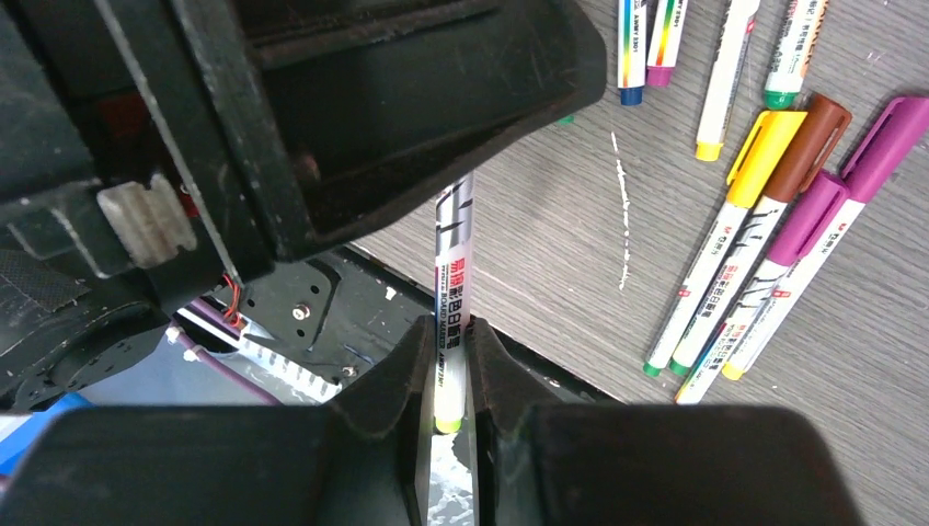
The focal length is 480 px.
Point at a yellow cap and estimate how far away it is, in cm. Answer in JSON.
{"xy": [776, 128], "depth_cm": 18.5}
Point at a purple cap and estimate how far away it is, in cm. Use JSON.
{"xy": [895, 134], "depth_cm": 17.5}
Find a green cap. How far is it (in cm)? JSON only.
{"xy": [779, 99], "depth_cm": 18.0}
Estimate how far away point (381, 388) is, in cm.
8.6
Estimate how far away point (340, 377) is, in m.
0.335
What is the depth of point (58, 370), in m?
0.199
